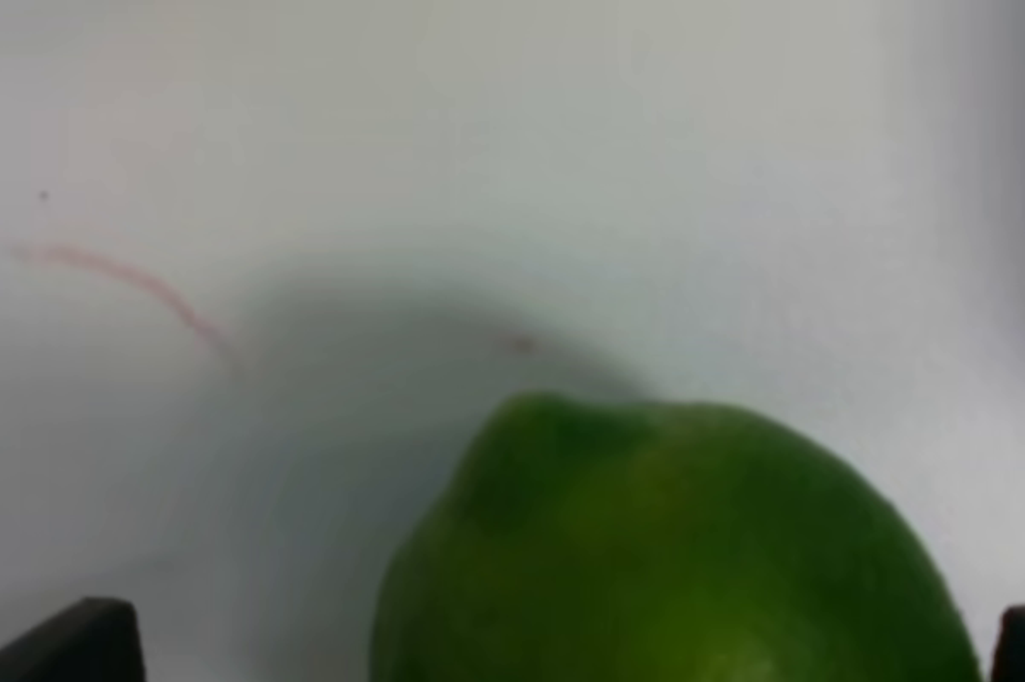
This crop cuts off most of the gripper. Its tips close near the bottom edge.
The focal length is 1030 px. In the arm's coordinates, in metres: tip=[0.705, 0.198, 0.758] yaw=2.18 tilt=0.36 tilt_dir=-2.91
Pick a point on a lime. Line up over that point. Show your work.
Lime: at (676, 621)
Where the gripper would land: (559, 667)
Gap right in the picture: about 0.005 m
Gap up in the picture: about 0.015 m
Picture right, in the arm's axes = (cos(yaw), sin(yaw)) = (cos(2.18), sin(2.18)) = (-0.572, 0.820)
Picture up, in the arm's axes = (-sin(yaw), cos(yaw)) = (-0.820, -0.572)
Move = gap right * picture right + gap up * picture up = 0.005 * (-0.572, 0.820) + 0.015 * (-0.820, -0.572) = (-0.015, -0.004) m
Target = tip + move = (0.705, 0.198) + (-0.015, -0.004) = (0.690, 0.194) m
Length of the move = sqrt((-0.015)^2 + (-0.004)^2) = 0.016 m
Already lined up (within 0.02 m)? 0.016 < 0.02, so yes
